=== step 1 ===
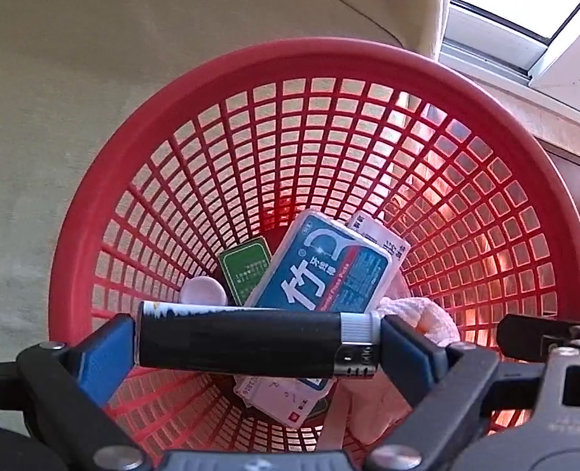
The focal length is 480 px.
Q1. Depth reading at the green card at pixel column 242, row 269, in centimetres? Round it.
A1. 27 centimetres

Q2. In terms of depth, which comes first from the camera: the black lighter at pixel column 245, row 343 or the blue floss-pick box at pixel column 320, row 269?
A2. the black lighter

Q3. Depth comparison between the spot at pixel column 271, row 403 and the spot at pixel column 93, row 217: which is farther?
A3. the spot at pixel column 271, row 403

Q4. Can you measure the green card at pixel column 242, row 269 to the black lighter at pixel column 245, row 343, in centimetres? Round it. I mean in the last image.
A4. 14 centimetres

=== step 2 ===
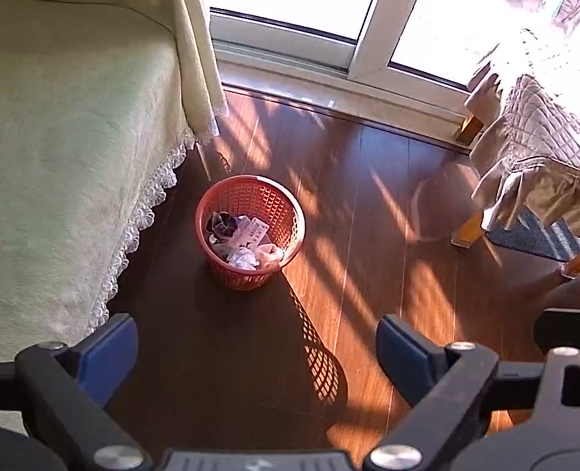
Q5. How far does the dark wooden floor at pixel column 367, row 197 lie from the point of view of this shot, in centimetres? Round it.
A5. 120 centimetres

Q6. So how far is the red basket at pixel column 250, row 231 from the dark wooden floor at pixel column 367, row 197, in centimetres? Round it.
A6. 35 centimetres

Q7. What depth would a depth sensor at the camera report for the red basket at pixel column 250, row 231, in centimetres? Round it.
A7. 101 centimetres

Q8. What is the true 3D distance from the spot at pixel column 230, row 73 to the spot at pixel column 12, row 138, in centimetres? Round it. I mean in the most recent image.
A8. 81 centimetres

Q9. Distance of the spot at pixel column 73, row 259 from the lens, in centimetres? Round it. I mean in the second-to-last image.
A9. 15 centimetres

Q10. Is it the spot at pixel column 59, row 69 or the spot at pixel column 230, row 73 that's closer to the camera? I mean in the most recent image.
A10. the spot at pixel column 59, row 69

